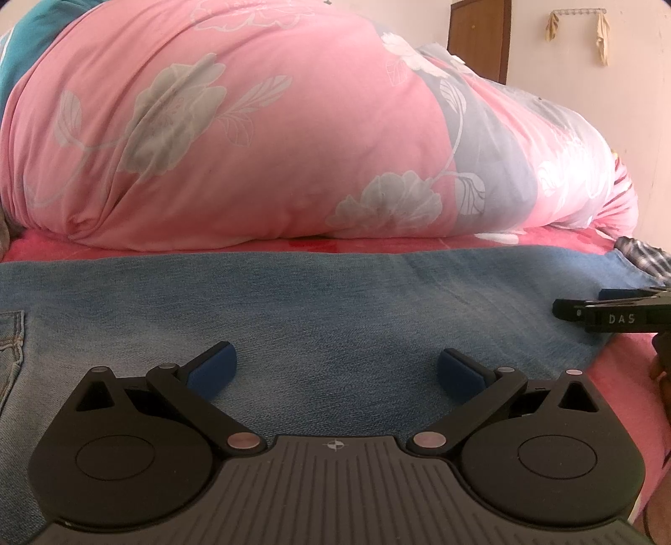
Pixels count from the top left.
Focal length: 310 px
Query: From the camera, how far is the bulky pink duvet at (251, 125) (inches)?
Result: Approx. 8.4 inches
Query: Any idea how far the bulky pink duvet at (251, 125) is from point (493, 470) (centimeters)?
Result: Approx. 24.7 centimeters
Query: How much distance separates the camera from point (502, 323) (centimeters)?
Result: Approx. 19.0 centimeters
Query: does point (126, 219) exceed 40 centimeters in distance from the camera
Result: No
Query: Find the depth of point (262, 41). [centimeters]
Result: Approx. 20.8 centimeters
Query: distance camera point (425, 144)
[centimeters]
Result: Approx. 26.8 centimeters
